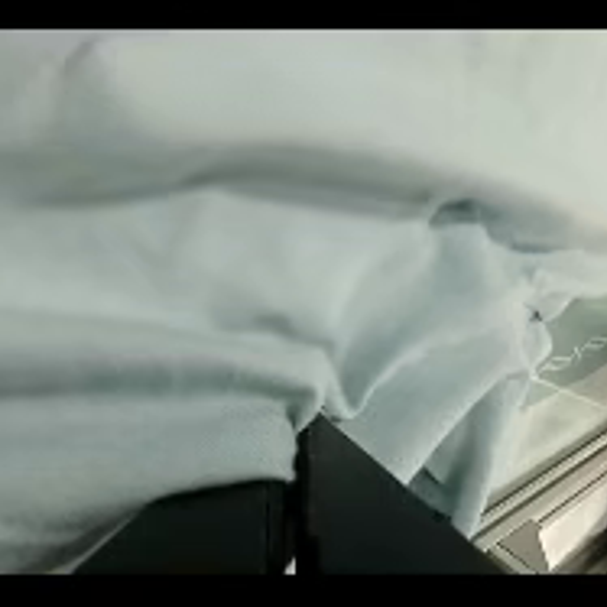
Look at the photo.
How far away from the viewer does the point at (x=572, y=446) sit?
=> about 40.7 centimeters
If I drew a straight line from the point at (x=572, y=446) to the point at (x=576, y=482), how long would it be?
=> about 2.1 centimeters
Tell me if the point at (x=514, y=517) is beyond 30 centimeters from the camera.
=> yes
What's the camera's distance to the point at (x=585, y=482)?
=> about 42.6 centimeters
please estimate depth for the point at (x=576, y=482)
=> about 41.3 centimeters
How much distance lies between the point at (x=514, y=517) and the point at (x=585, y=482), point to point?
=> about 7.0 centimeters
